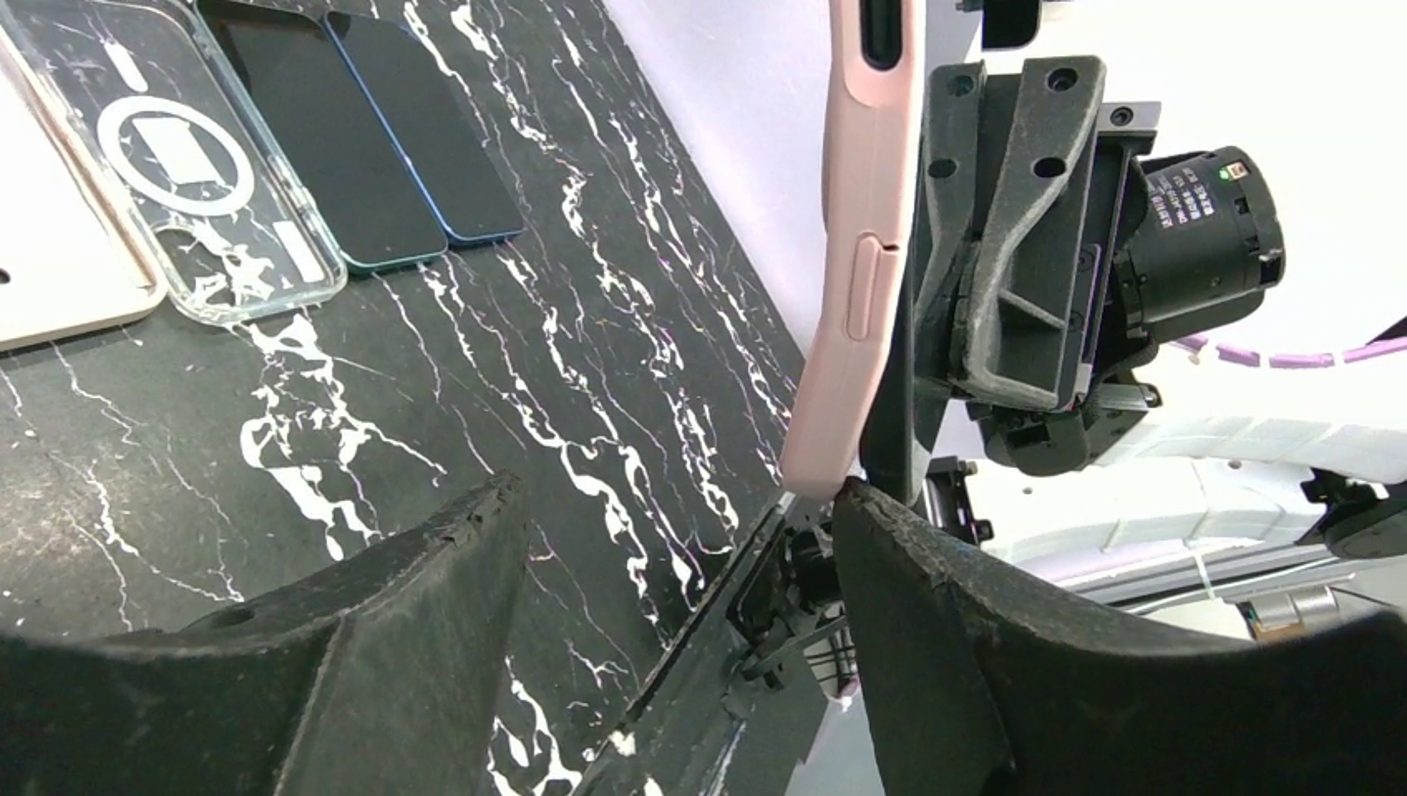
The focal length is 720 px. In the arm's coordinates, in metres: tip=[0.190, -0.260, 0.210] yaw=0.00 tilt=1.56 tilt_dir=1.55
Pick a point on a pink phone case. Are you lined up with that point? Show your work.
Pink phone case: pixel (876, 98)
Going straight down, the gripper lands at: (679, 490)
Gap right in the image ≈ -0.044 m, ignoring height (the point only appears right of the landing spot because of the viewpoint)
Gap up in the image ≈ 0.011 m
Image right, in the arm's axes = (cos(yaw), sin(yaw)) = (cos(0.00), sin(0.00)) = (1.000, 0.000)
Image up, in the arm's axes = (-sin(yaw), cos(yaw)) = (0.000, 1.000)
Move = gap right * image right + gap up * image up = -0.044 * (1.000, 0.000) + 0.011 * (0.000, 1.000) = (-0.044, 0.011) m
Goal = tip + move = (0.190, -0.260) + (-0.044, 0.011) = (0.146, -0.249) m
Length of the move = sqrt((-0.044)^2 + 0.011^2) = 0.045 m
Lined up (within 0.02 m)? 0.045 >= 0.02, so no
